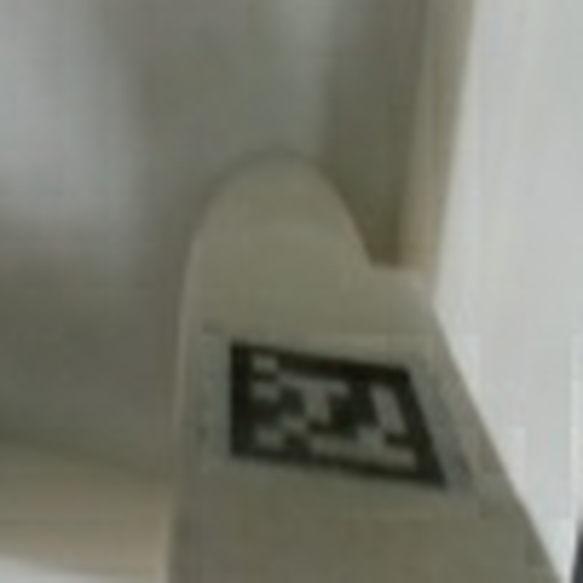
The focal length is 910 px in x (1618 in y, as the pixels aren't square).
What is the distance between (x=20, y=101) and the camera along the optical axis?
14.8 cm

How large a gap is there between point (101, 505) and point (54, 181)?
3.1cm

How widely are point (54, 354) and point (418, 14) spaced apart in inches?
2.74

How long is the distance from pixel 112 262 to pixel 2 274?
18mm

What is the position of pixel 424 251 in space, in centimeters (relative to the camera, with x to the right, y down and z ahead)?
(2.1, -0.4, 14.2)

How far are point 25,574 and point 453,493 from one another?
0.242 feet

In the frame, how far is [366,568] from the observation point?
7.3 centimetres

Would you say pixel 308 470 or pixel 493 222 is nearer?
pixel 308 470

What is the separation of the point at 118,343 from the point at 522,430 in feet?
0.221

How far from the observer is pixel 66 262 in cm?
15.3

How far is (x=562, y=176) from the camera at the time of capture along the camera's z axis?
0.434ft

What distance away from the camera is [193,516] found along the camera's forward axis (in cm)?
7.4

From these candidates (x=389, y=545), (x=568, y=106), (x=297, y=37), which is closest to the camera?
(x=389, y=545)

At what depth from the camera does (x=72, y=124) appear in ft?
0.491

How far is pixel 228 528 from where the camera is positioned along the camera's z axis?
7.4 centimetres

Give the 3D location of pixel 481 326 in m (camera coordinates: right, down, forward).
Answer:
(0.028, 0.003, 0.135)

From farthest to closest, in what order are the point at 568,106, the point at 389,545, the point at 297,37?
the point at 297,37 → the point at 568,106 → the point at 389,545

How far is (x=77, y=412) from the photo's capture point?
15.7 cm

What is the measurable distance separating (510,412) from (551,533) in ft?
0.043

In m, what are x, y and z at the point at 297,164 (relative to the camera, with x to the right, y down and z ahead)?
(0.001, -0.012, 0.153)

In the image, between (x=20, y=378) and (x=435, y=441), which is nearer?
(x=435, y=441)

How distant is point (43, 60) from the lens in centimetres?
14.8

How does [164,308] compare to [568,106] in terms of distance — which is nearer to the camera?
[568,106]
